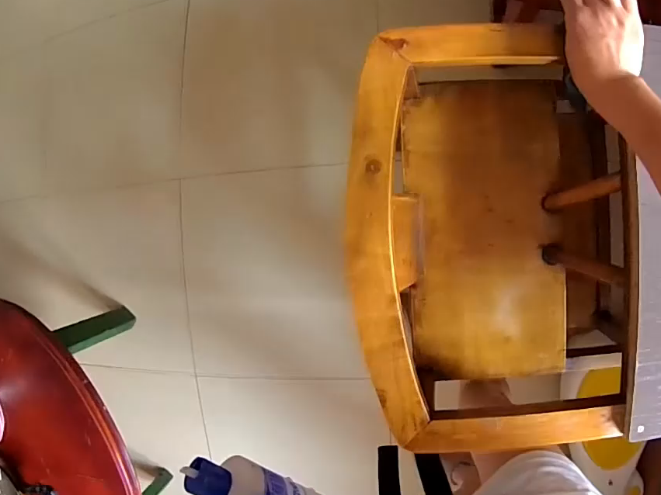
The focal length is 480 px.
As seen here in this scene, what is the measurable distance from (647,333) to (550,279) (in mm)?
196

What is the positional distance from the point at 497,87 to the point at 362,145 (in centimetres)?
25.2

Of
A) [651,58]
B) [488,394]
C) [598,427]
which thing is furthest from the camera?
[488,394]

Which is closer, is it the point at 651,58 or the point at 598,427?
the point at 651,58

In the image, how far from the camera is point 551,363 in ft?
2.003

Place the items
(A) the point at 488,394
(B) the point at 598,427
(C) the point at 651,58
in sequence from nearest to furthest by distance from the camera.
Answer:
(C) the point at 651,58
(B) the point at 598,427
(A) the point at 488,394

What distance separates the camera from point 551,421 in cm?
45.0

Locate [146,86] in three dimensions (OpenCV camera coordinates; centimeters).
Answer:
(-60.7, -51.3, 139.7)

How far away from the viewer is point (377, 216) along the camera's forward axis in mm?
477

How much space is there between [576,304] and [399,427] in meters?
0.506

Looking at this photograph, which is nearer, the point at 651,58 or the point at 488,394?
the point at 651,58

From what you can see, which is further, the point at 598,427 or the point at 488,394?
the point at 488,394

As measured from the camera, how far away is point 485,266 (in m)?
0.611

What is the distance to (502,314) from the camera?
2.022 feet

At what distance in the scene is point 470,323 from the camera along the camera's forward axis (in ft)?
2.055

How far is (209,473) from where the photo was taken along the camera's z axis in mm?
321

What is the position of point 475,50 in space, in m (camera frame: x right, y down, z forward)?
(0.142, -0.207, 0.448)

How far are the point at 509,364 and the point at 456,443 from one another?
195 millimetres

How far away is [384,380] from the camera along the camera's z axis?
1.603 feet

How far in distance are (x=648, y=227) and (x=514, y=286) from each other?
23.1cm

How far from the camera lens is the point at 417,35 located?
1.513 feet

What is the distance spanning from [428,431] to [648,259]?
0.984 feet

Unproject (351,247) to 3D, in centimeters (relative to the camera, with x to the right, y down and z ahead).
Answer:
(2.1, -0.1, 49.2)
